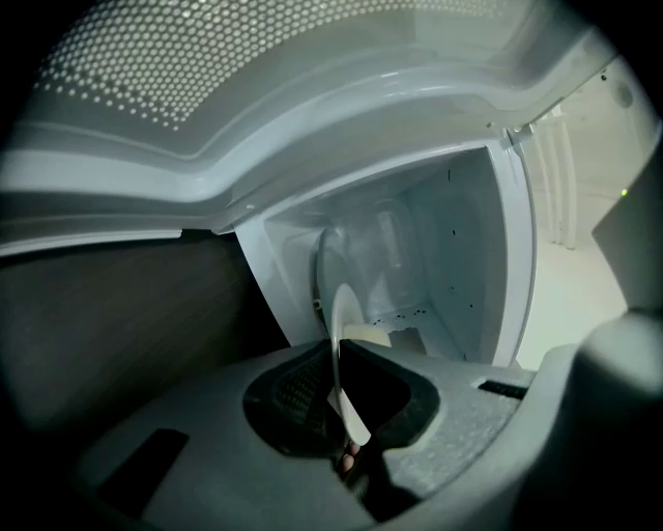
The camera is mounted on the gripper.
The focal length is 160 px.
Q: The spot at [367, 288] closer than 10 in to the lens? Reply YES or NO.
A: NO
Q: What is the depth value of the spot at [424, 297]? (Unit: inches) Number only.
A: 14.2
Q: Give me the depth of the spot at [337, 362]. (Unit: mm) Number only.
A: 100
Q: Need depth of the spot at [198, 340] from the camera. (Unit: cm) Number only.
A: 8.1
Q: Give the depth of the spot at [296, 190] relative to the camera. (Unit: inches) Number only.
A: 3.6
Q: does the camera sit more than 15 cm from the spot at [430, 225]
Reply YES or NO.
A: YES
